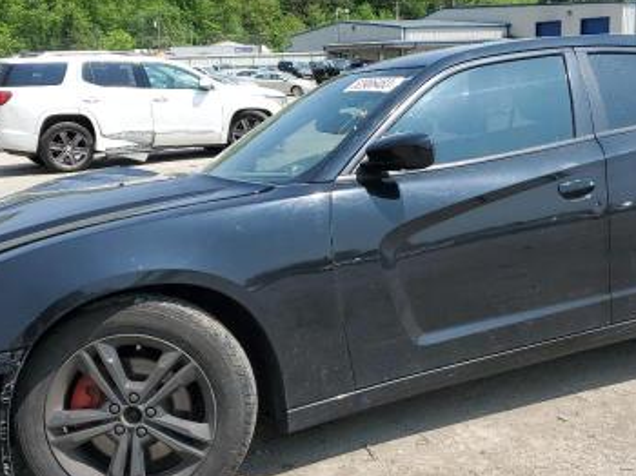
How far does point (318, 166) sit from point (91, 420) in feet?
4.08

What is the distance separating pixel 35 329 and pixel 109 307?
243 mm

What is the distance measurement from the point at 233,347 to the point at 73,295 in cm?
56

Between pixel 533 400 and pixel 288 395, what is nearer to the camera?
pixel 288 395

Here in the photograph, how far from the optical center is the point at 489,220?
3.53 metres

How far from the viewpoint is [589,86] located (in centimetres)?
395

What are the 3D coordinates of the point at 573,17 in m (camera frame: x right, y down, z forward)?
(20.96, -18.13, 73.46)

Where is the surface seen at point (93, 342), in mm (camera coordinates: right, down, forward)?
(-743, 350, 3071)

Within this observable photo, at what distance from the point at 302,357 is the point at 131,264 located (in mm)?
681

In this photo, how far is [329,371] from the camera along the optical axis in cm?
329

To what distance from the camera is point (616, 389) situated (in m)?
4.06

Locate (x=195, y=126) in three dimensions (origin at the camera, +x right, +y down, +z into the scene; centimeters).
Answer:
(-184, -169, 1401)

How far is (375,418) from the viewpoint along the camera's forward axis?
12.9 ft

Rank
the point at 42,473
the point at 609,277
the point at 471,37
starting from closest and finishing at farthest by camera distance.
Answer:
1. the point at 42,473
2. the point at 609,277
3. the point at 471,37

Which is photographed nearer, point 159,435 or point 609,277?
point 159,435

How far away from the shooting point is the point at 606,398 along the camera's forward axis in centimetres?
396

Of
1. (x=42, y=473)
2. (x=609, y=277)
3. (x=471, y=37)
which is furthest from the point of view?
(x=471, y=37)

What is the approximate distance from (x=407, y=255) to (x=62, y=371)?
1282mm

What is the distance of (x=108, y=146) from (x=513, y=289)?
10996mm

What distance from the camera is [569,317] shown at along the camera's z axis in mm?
3716

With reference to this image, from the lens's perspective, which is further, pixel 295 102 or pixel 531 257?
pixel 295 102

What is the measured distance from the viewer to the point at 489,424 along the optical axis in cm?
378

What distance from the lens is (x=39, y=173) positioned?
13.8 m
